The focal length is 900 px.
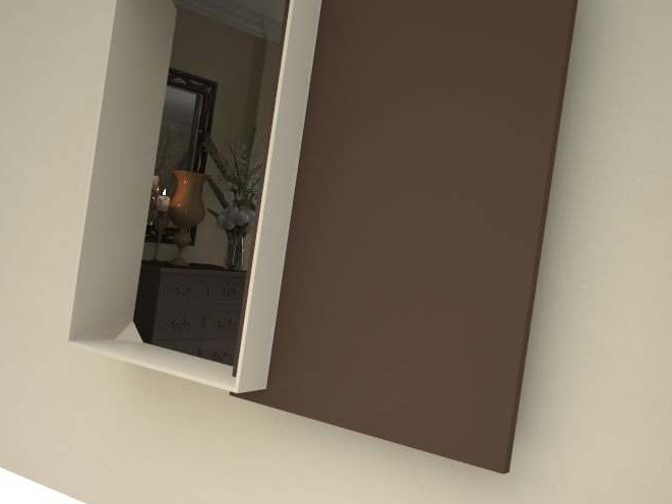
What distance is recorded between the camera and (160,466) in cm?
333

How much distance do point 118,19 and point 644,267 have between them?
201 cm

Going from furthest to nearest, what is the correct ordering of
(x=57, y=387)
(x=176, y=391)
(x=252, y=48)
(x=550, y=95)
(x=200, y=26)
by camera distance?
(x=252, y=48) → (x=200, y=26) → (x=57, y=387) → (x=176, y=391) → (x=550, y=95)

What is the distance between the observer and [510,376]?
2429 mm

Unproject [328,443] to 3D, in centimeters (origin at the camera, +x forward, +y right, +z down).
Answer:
(291, -2, 62)

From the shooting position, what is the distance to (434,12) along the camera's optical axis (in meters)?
2.63

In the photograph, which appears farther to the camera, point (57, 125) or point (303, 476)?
point (57, 125)

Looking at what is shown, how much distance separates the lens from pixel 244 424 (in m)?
3.12

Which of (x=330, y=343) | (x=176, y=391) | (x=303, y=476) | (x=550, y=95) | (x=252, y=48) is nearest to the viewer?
(x=550, y=95)

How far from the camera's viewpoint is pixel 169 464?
330 cm

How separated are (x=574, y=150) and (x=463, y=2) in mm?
540

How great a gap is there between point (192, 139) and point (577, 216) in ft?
10.9

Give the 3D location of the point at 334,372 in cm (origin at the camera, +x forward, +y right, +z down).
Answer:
(276, 0, 37)

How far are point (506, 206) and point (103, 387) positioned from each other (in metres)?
1.85

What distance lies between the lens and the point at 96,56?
12.0 ft

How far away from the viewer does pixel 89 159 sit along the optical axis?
144 inches

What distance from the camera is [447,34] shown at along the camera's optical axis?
2.60 meters

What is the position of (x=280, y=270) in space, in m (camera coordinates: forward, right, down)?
(2.88, -0.18, 0.06)

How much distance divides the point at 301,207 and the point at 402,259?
411 mm

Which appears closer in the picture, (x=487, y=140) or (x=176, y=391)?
(x=487, y=140)

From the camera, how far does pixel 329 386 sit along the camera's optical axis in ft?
9.08

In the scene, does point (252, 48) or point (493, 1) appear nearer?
point (493, 1)

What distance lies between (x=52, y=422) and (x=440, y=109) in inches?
82.9
